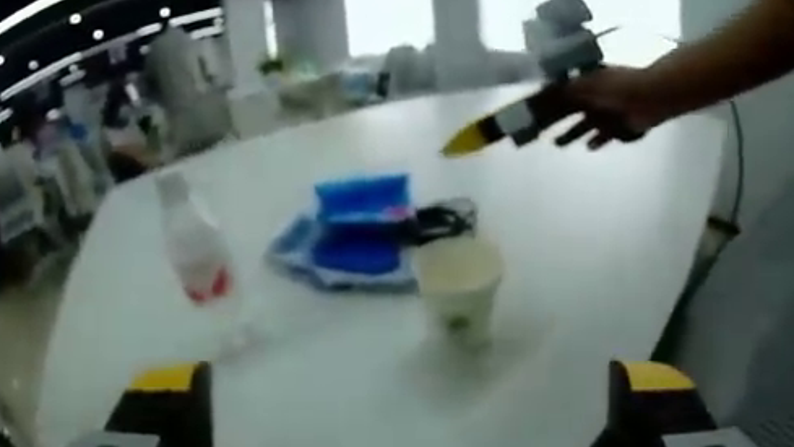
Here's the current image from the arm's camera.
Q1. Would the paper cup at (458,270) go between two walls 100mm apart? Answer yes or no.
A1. Yes.

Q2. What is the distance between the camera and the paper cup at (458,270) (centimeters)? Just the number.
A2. 27.6

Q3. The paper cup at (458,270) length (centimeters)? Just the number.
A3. 8.8

